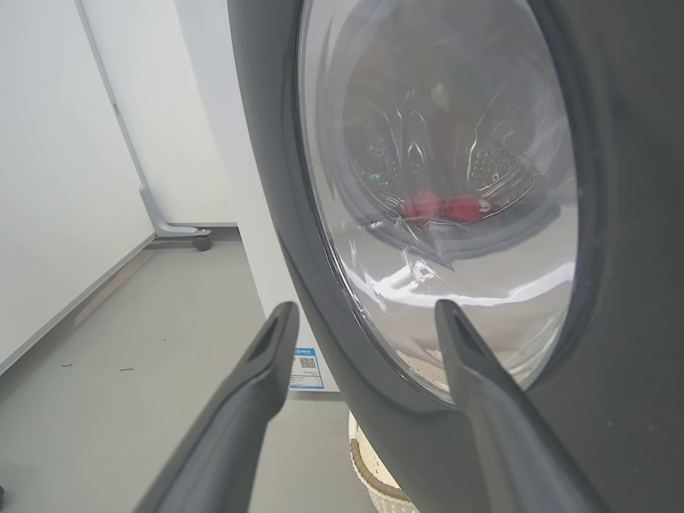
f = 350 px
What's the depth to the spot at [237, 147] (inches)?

15.1in

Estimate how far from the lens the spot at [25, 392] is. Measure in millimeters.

684mm

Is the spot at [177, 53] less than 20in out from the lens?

no

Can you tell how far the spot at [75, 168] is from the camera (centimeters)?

88.0cm

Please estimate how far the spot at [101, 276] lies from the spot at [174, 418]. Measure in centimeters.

57.1cm

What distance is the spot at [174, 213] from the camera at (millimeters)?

1143mm

